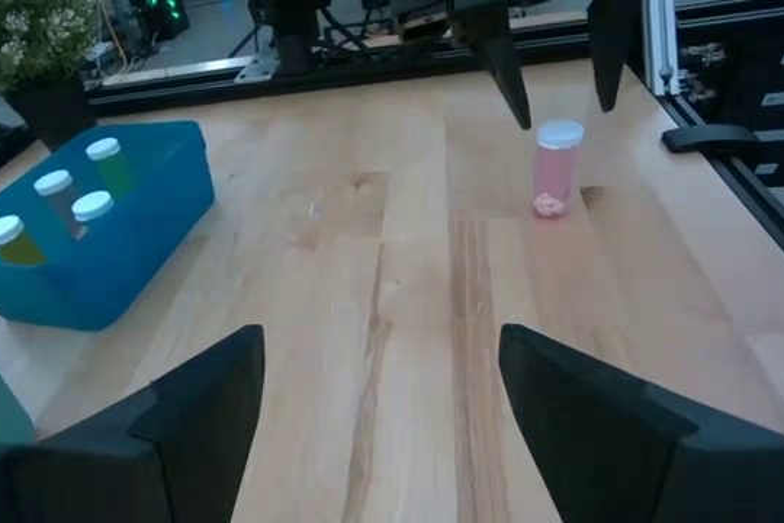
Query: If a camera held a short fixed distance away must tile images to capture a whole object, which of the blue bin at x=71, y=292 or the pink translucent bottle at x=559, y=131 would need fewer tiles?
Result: the pink translucent bottle
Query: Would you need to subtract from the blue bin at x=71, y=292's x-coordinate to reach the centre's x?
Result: no
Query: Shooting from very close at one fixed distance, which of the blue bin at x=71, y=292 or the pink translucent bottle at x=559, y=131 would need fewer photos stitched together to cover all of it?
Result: the pink translucent bottle
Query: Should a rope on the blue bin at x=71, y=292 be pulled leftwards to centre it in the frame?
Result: no
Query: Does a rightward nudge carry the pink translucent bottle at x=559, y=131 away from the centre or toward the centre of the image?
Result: away from the centre
